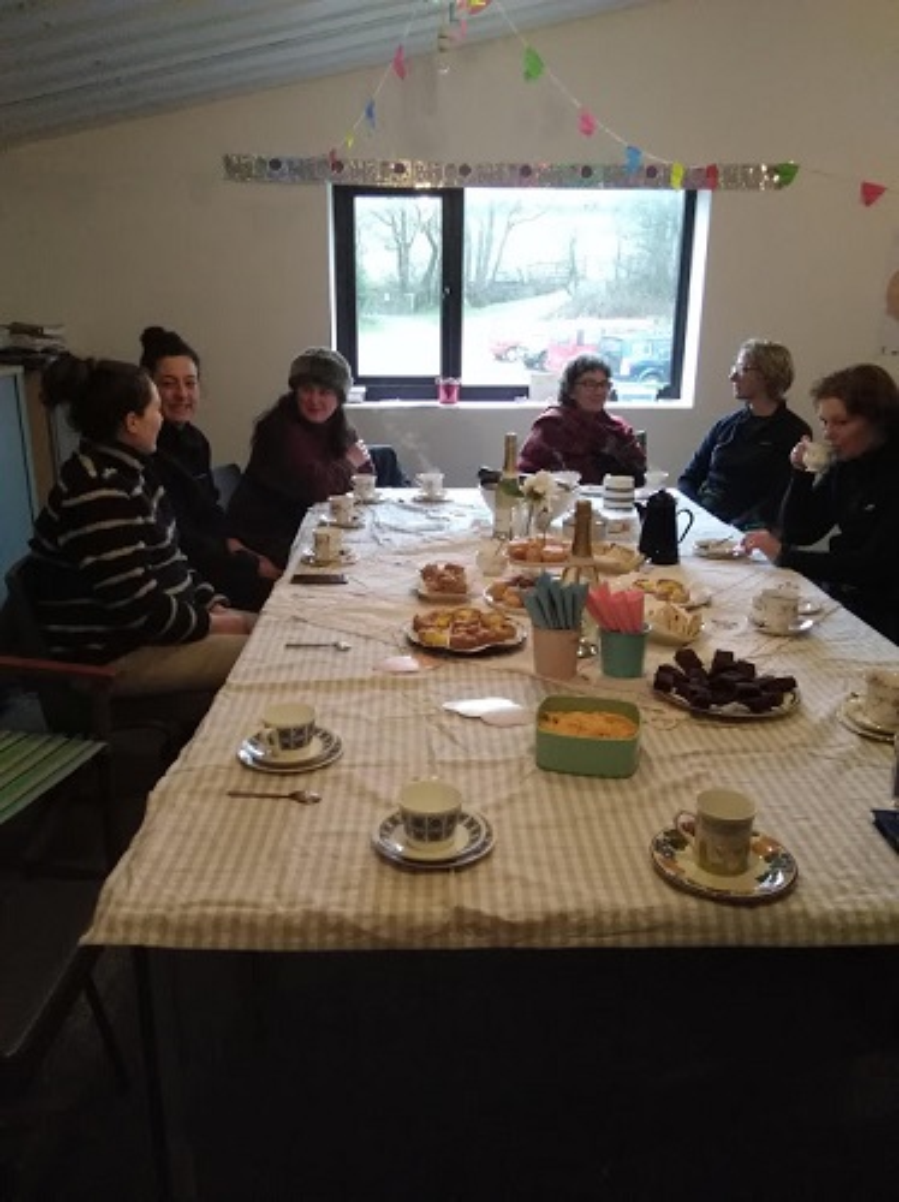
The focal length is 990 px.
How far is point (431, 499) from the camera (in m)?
3.187
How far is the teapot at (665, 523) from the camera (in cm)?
243.9
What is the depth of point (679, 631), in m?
1.809
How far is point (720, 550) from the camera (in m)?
2.508
